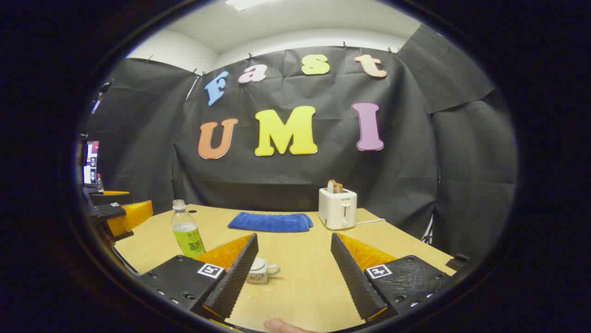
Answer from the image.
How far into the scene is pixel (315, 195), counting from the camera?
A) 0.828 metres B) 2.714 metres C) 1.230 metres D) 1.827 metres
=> A) 0.828 metres
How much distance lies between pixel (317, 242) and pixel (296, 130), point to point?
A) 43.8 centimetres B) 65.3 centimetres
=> B) 65.3 centimetres
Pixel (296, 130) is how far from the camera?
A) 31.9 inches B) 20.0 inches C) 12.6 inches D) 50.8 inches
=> A) 31.9 inches
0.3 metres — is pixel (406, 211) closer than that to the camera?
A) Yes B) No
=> B) No
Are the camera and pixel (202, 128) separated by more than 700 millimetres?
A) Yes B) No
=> A) Yes
